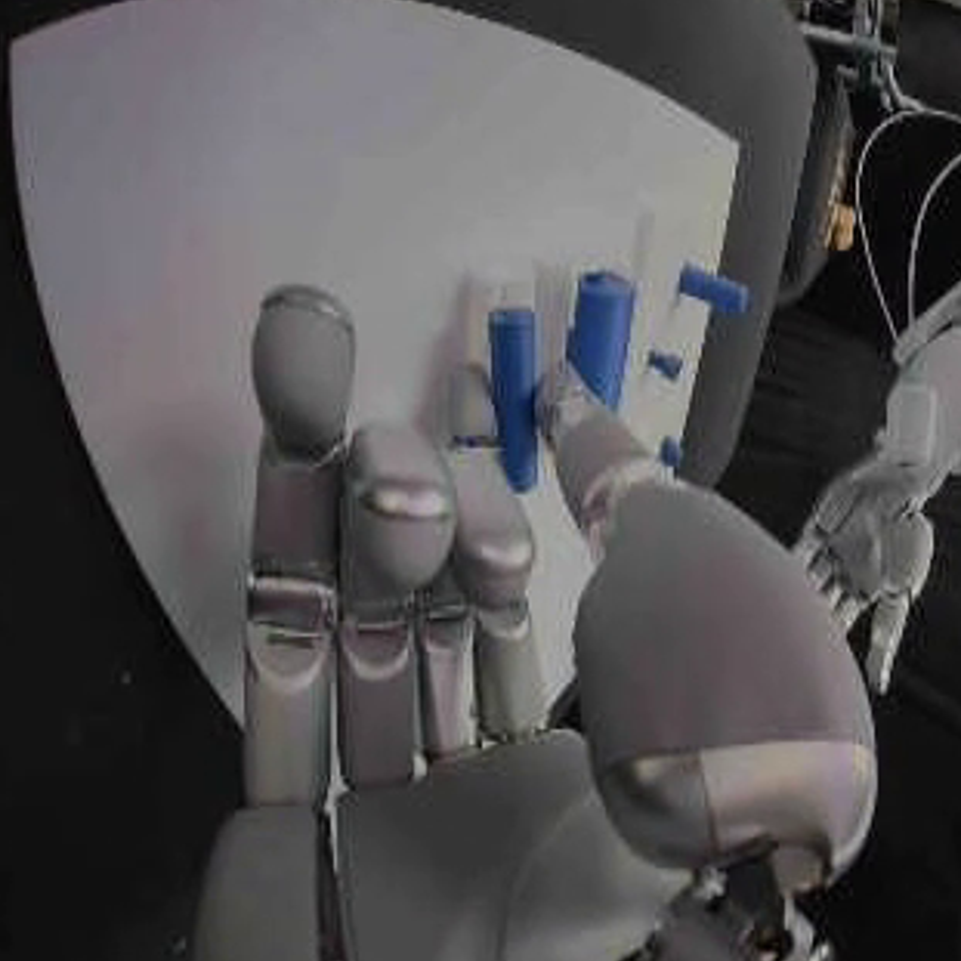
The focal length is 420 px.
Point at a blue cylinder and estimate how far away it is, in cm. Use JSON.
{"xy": [604, 298], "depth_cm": 14.9}
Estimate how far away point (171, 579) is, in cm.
8.3
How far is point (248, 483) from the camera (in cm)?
9.7
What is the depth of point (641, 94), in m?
0.16
